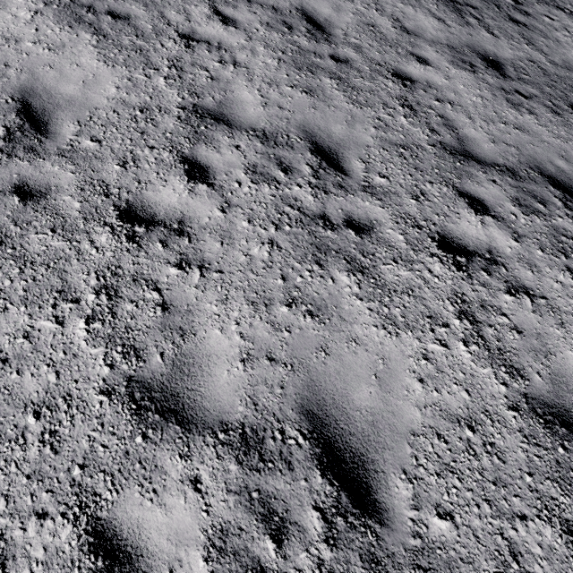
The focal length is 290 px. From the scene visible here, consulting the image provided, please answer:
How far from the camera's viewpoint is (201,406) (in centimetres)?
273

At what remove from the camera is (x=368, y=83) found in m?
5.49

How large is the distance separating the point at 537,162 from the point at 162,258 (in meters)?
6.48

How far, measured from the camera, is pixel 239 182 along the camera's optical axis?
13.0ft

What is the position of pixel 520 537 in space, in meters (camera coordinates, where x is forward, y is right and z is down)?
(2.56, 2.10, 2.25)

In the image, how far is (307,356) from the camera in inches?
120

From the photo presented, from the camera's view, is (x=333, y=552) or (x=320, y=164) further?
(x=320, y=164)

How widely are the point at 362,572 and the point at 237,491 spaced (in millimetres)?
1190

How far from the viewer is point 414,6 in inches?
293

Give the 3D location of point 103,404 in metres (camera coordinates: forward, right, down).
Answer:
(2.65, -1.70, 1.09)

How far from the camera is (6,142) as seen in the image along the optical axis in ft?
12.3

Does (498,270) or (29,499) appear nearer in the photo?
(29,499)

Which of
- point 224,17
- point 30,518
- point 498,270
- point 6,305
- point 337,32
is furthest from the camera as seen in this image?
point 337,32

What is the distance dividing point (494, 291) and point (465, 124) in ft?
11.6

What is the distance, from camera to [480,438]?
2.89 meters

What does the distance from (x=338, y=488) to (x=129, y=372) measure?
7.34 ft

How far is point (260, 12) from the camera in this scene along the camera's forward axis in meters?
6.09

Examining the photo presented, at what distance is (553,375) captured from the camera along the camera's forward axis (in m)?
3.27

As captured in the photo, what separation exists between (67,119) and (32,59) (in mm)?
1479

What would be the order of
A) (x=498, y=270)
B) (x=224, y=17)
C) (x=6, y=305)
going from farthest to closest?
(x=224, y=17) > (x=498, y=270) > (x=6, y=305)

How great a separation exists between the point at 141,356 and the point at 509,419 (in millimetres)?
3851

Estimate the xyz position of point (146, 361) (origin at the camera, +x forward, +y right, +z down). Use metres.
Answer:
(2.85, -1.39, 0.74)
